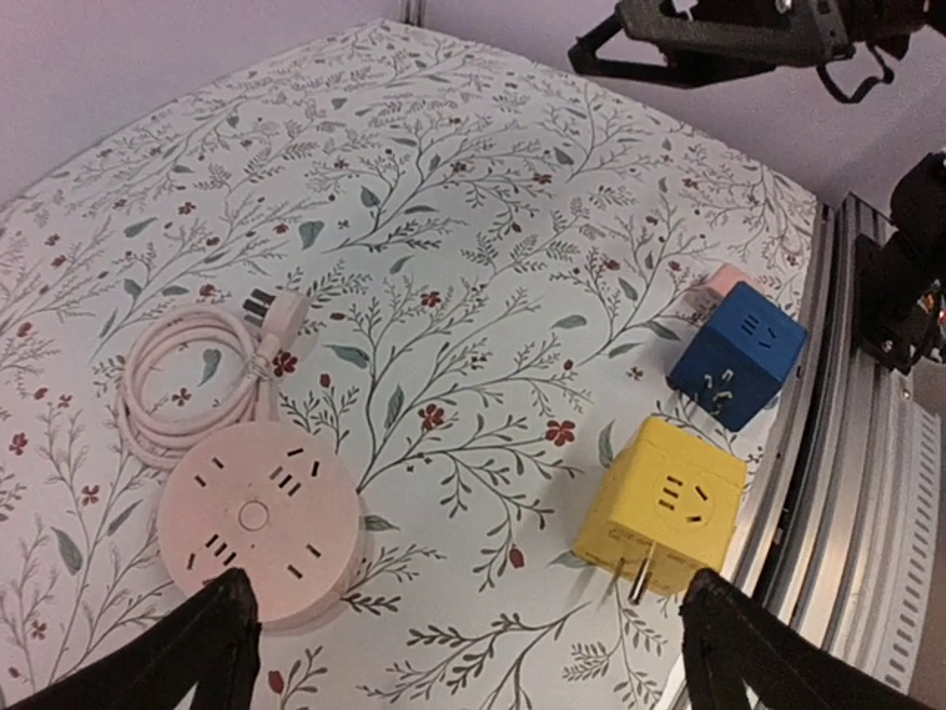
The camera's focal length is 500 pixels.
Q: Which of the image's two halves, left or right, should you print if you want the yellow cube near [671, 488] out of the print?
A: left
Q: Suppose a hand passes sideways just in front of the lens, blocking the yellow cube near [671, 488] later than the round pink socket hub near [260, 499]. From which side, right or left, did it enter?
A: left
Q: If this picture were projected onto a translucent screen, which side would the round pink socket hub near [260, 499] be on for someone watching from behind it: right or left?
A: right
